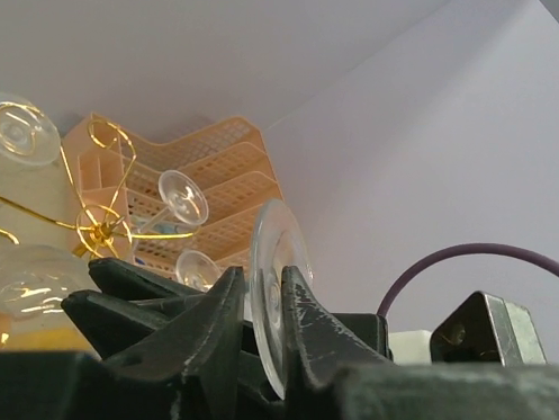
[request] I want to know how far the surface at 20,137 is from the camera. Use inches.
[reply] 13.5
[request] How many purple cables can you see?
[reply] There is one purple cable.
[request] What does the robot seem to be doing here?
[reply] Handling a wine glass by a rack
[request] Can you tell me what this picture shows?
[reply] A dark gripper holds a clear glass by its round base, near a gold wire rack with other glasses and a peach-coloured plastic organizer against a pale wall.
